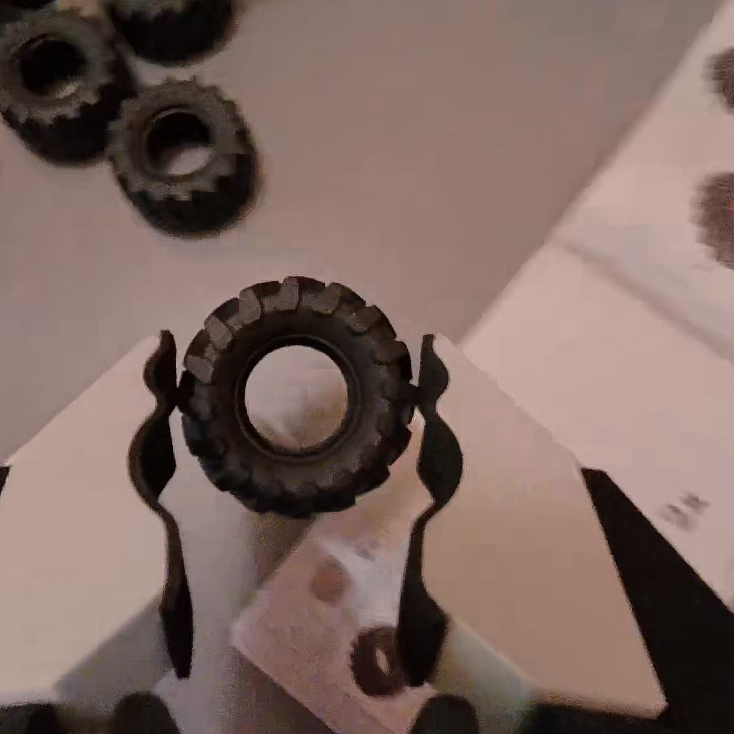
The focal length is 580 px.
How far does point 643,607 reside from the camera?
0.074 m

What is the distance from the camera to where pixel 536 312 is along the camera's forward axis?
23.0 centimetres

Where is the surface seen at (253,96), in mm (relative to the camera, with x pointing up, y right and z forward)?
(114, -50, 250)

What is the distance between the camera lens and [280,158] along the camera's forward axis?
0.245 meters

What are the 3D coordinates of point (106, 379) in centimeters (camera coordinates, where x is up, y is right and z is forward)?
(-0.3, -5.2, 10.9)

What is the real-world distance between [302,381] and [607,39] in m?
0.193

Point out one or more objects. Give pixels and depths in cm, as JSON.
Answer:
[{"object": "table", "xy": [392, 66], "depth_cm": 25.7}]

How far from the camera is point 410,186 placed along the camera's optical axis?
0.247m

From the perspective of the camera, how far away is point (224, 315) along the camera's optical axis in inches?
5.05

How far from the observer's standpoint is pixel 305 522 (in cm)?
21.3

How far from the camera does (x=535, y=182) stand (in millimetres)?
251

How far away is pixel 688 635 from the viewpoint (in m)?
0.072
